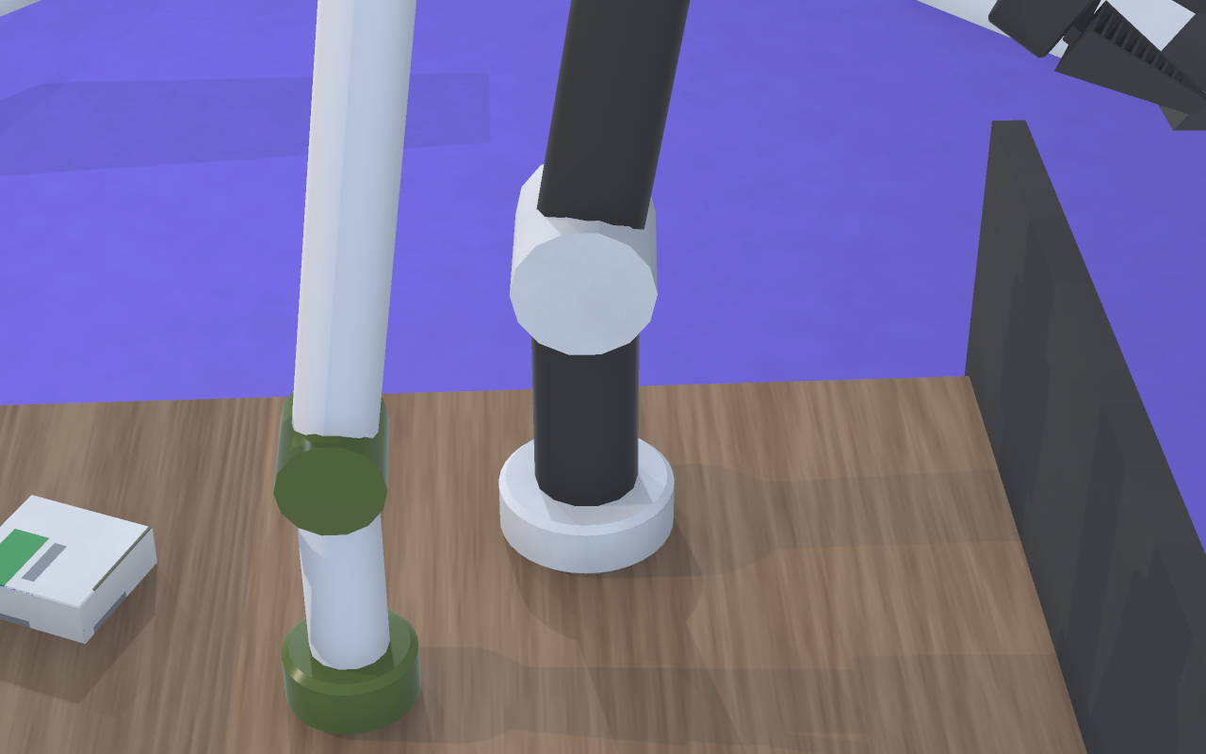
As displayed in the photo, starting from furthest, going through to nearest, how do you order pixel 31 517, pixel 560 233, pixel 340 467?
pixel 31 517 → pixel 560 233 → pixel 340 467

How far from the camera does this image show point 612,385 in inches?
48.60

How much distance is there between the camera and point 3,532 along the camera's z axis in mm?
1272

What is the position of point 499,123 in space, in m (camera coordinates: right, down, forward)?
(-0.145, -0.355, 3.198)

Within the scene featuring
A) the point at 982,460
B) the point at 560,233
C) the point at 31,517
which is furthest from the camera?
the point at 982,460

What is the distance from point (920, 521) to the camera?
4.333ft

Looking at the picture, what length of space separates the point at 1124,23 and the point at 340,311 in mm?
406

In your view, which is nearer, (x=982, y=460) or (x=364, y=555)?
(x=364, y=555)

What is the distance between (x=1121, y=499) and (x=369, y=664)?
387mm

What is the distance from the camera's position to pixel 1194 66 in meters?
1.125

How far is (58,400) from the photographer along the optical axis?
265.7cm

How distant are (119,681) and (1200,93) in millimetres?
633

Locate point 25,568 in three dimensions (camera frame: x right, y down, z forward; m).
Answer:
(-0.315, 0.105, 1.246)

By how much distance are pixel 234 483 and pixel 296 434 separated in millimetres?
273

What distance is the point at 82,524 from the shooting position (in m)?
1.278

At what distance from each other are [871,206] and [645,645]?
72.63 inches

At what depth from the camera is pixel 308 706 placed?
1169 millimetres

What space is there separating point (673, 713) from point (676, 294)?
65.84 inches

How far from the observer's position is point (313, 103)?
0.999m

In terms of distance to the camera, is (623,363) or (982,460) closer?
(623,363)

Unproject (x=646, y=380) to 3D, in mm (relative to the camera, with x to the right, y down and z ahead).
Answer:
(52, 4, 2687)

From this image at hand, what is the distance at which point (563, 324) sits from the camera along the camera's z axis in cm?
119.2

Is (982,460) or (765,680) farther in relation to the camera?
(982,460)
